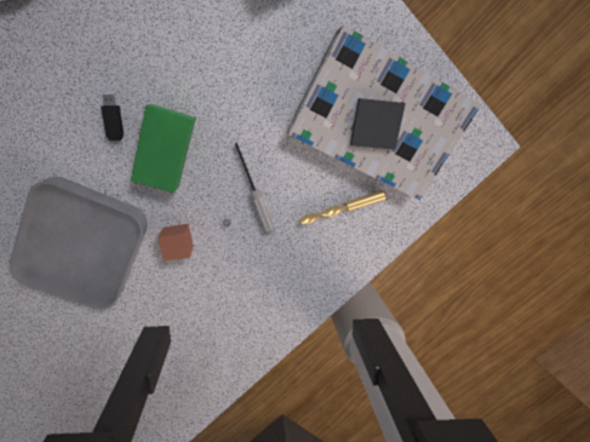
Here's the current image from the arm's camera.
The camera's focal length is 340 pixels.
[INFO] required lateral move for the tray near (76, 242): left
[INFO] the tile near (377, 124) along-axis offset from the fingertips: 24 cm
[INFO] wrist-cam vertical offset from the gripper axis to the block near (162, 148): 6 cm up
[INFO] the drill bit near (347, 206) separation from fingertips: 29 cm
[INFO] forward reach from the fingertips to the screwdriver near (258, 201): 26 cm
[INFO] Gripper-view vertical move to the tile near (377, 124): up
